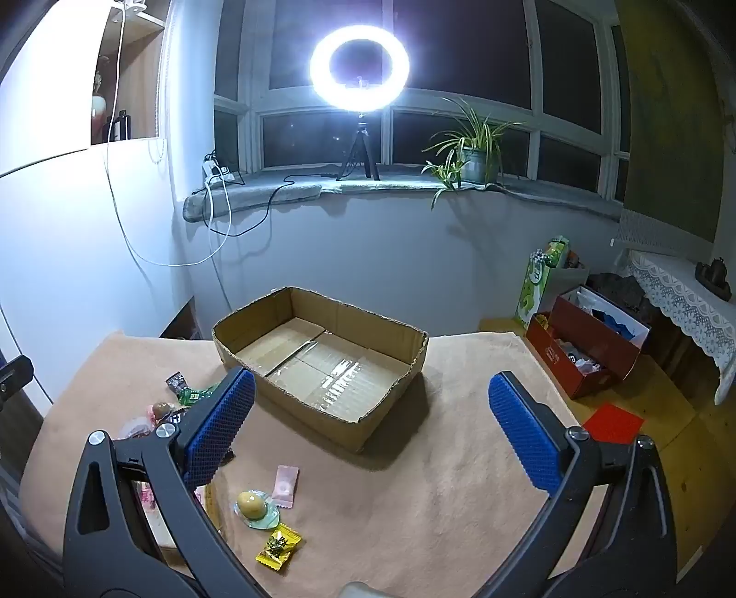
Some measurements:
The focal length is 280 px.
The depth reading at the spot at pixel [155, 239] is 603 millimeters.
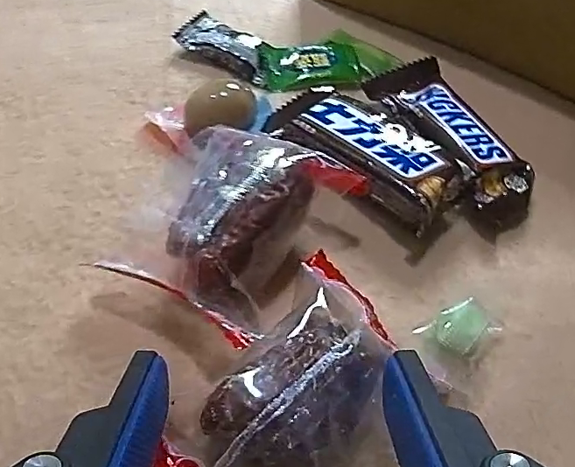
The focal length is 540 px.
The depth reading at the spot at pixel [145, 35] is 243 millimeters.
